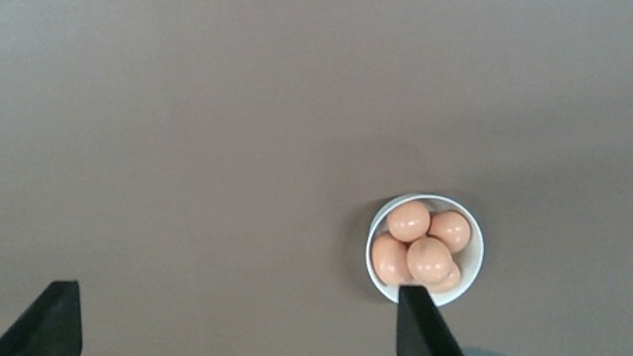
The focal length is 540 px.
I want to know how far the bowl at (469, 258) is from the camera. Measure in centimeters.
The bowl at (469, 258) sits about 53.6 centimeters away.

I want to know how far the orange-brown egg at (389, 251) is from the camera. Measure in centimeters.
The orange-brown egg at (389, 251) sits about 53.4 centimeters away.

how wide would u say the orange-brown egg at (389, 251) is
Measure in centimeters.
I'd estimate 3.5 centimeters.

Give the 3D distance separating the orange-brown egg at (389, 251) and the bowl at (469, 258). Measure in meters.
0.080 meters or so.

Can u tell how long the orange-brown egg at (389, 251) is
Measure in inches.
Probably 1.9 inches.

